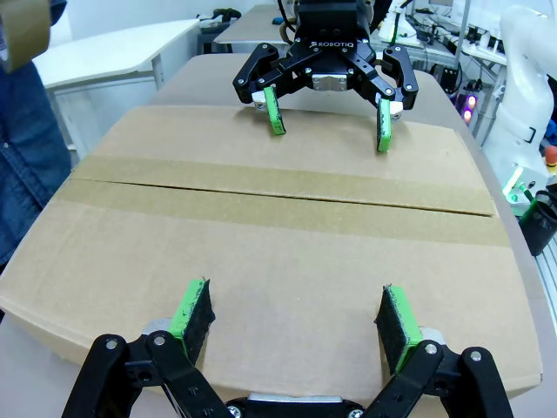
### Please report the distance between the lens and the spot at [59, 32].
~113.6 centimeters

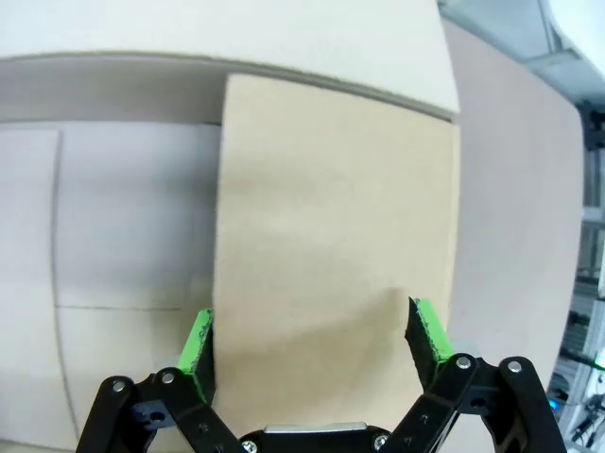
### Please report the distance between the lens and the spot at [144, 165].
~20.1 centimeters

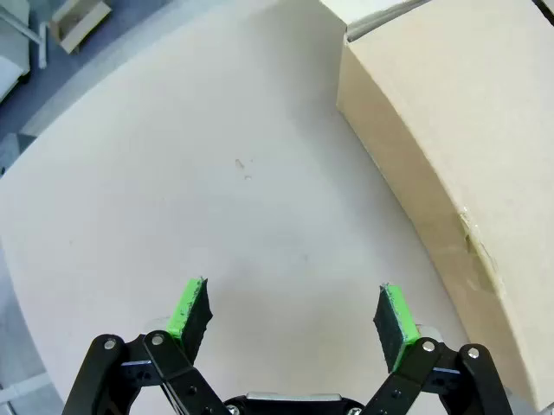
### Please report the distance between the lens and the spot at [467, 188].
~12.5 centimeters

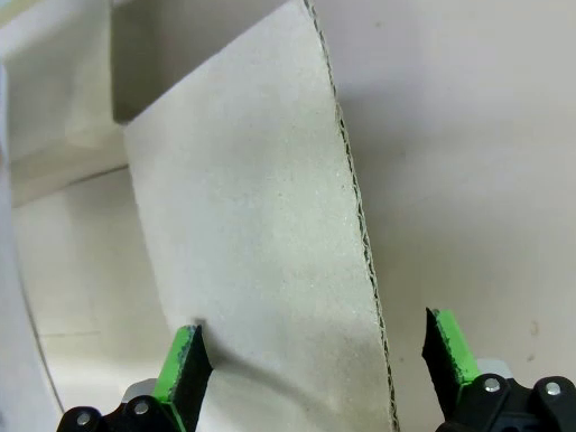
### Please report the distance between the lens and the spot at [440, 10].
~23.8 centimeters

